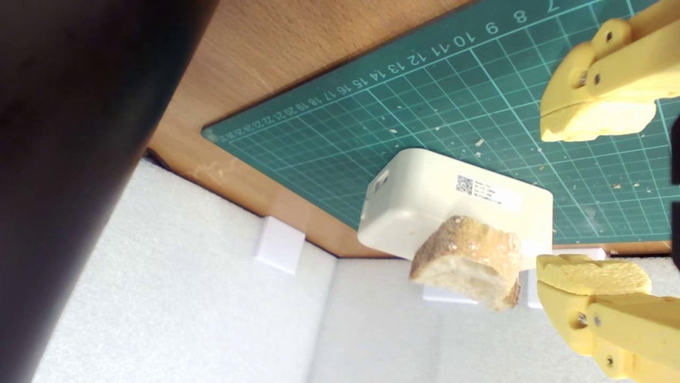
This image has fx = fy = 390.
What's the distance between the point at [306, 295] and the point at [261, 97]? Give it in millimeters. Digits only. 411
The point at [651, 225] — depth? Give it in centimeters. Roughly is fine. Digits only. 35
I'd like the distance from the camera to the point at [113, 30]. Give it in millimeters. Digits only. 97
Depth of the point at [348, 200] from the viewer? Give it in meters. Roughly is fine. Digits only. 0.46
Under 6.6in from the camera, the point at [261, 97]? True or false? False.
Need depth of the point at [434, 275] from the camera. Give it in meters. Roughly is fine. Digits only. 0.35
